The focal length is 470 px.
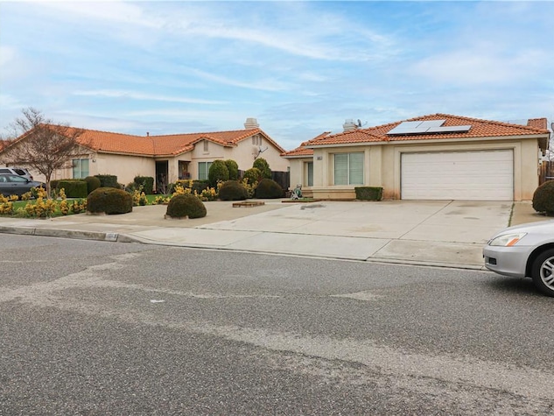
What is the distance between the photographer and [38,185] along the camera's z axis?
1097 inches

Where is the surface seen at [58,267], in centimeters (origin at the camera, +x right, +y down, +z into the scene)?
(-386, 105, 830)

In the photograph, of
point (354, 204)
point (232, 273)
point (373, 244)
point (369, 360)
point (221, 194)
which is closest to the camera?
point (369, 360)

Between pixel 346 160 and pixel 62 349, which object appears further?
pixel 346 160

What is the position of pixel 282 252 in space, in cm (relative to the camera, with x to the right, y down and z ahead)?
(11, 96, 1016)

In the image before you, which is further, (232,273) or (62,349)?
(232,273)

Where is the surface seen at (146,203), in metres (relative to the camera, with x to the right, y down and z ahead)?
(-6.33, -0.21, 22.85)

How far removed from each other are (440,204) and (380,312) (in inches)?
596

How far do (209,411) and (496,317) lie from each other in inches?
144

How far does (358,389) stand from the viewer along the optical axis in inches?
141

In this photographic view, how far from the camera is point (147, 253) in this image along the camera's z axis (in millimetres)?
9969

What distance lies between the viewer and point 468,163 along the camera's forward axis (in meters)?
21.2

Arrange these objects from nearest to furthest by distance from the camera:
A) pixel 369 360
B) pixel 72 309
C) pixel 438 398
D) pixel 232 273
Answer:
pixel 438 398 < pixel 369 360 < pixel 72 309 < pixel 232 273

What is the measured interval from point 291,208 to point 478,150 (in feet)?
29.6

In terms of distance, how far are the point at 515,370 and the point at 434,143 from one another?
62.7 feet

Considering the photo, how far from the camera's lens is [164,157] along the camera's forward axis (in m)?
33.9

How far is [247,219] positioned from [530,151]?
42.5ft

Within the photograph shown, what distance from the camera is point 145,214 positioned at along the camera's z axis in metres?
18.0

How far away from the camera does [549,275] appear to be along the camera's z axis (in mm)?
6240

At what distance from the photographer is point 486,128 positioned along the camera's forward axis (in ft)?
71.0

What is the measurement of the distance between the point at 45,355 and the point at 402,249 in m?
7.53

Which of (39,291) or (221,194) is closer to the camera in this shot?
(39,291)

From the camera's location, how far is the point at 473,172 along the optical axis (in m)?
21.1
